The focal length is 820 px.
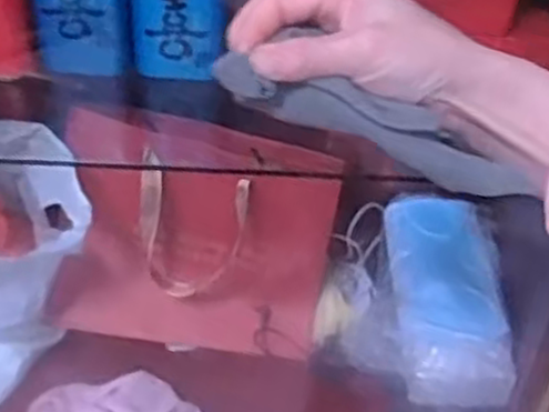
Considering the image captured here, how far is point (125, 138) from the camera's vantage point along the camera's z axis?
80.7 cm

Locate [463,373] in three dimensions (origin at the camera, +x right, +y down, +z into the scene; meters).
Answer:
(0.172, 0.152, 0.766)

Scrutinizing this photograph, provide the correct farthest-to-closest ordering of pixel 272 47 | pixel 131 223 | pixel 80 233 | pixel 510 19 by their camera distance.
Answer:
pixel 131 223 → pixel 80 233 → pixel 510 19 → pixel 272 47

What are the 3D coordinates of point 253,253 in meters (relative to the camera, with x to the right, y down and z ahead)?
(-0.023, 0.051, 0.884)

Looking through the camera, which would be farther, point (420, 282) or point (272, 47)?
point (420, 282)

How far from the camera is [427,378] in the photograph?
77.5 cm

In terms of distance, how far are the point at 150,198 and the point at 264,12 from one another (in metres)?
0.42

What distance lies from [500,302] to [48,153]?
1.507 ft

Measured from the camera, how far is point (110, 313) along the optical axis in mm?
889

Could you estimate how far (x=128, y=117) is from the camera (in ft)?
2.63

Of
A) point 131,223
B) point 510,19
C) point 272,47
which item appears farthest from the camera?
point 131,223

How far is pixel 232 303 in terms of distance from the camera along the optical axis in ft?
2.97

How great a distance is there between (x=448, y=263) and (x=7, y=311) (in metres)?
0.44

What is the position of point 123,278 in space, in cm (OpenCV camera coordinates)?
(-16.3, 7.8, 89.2)

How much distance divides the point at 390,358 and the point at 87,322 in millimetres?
329

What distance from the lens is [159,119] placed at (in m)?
0.82

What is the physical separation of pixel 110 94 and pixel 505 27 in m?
0.37

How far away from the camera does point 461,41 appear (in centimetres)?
39.7

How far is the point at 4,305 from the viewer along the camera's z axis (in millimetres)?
794

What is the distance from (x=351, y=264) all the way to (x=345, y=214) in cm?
5.8

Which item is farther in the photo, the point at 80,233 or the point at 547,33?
the point at 80,233

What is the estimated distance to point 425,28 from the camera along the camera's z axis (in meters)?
0.39

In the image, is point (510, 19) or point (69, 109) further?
point (69, 109)
